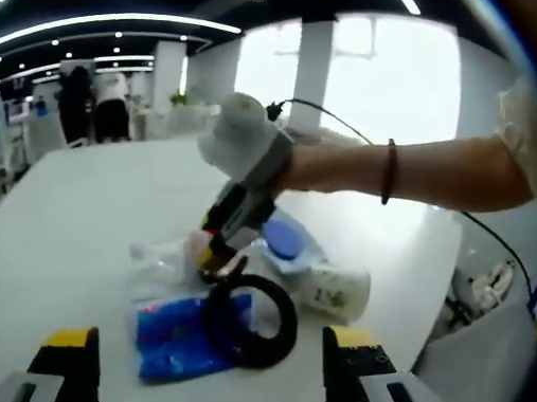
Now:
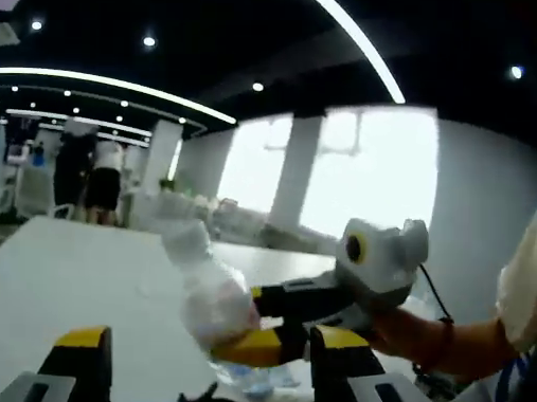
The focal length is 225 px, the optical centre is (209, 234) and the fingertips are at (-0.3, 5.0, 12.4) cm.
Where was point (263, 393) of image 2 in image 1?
[299, 271]
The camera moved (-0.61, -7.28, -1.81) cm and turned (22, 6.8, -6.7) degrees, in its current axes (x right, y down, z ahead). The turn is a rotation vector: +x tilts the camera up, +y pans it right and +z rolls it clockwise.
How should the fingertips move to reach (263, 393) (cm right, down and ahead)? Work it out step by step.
Match in image 1: (299, 271)
Lens distortion: too large to triangulate
Depth: about 28.2 cm
Right of the camera: about 8.5 cm
Down from the camera: about 24.8 cm
From the fingertips = (right, down, depth) - fingertips = (8.5, 24.8, 28.2) - (-0.3, 5.0, 12.4) = (8.8, 19.8, 15.8) cm
Is that point where the fingertips would close? no
